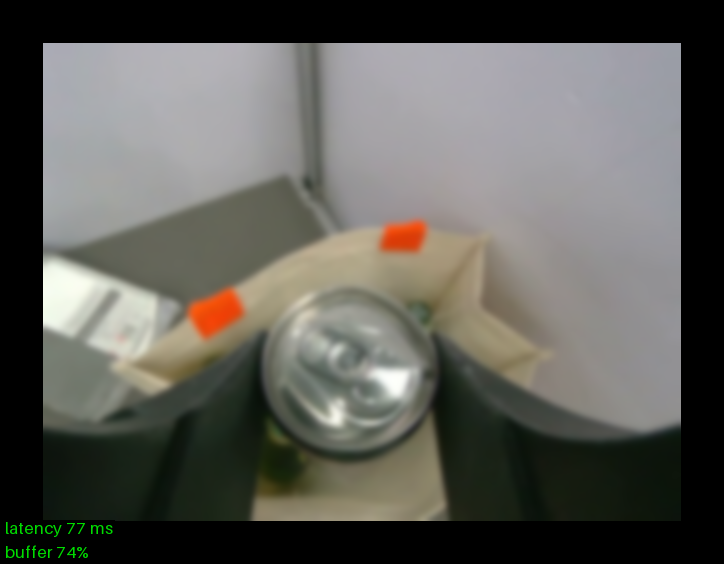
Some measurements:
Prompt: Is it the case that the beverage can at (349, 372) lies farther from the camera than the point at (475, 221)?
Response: No

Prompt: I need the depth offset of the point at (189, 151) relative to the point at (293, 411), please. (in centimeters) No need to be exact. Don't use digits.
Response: Forty-seven centimetres

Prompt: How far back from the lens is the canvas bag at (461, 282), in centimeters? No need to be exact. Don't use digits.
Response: Thirty-eight centimetres

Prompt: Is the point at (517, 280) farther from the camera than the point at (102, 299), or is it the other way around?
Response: The point at (102, 299)

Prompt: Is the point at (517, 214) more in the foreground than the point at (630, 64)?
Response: No

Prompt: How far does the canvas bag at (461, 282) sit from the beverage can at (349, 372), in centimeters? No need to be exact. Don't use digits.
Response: Twenty-eight centimetres

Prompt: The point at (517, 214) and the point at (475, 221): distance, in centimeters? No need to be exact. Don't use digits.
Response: Six centimetres

